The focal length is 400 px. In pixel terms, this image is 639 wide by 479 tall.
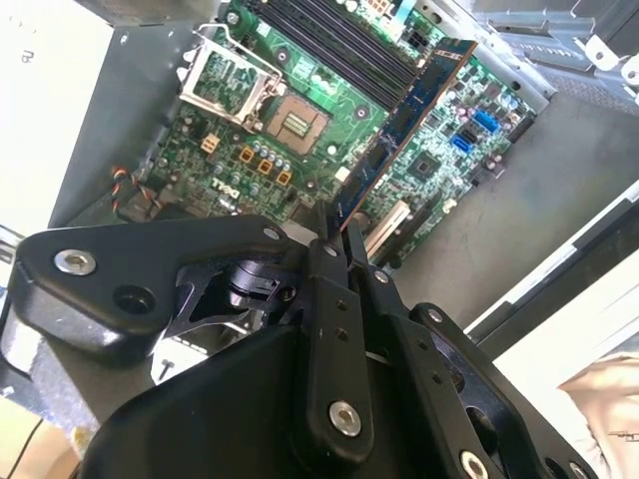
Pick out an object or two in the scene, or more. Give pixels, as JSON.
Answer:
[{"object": "ram", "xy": [403, 126]}]

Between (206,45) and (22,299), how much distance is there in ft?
0.85

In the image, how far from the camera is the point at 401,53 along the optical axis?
296 millimetres

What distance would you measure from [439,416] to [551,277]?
17.7 cm

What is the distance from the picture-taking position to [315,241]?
0.419ft

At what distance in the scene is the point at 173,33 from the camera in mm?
237

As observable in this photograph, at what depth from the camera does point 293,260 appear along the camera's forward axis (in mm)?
117

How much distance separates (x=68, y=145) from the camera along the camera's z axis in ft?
0.64

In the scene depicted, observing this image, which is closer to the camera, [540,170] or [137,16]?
[137,16]

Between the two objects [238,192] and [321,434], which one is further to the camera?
[238,192]

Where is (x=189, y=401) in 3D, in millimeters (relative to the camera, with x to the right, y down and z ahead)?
(-20, 25, 61)

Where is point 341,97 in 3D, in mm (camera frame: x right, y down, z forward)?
(19, -113, 316)

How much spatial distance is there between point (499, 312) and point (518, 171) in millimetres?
137

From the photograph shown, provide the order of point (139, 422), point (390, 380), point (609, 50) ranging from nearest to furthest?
point (139, 422) → point (390, 380) → point (609, 50)

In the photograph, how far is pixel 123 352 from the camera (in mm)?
66

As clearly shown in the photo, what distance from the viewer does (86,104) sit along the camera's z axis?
184mm

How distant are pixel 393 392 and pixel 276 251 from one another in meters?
0.05

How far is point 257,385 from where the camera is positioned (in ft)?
0.23
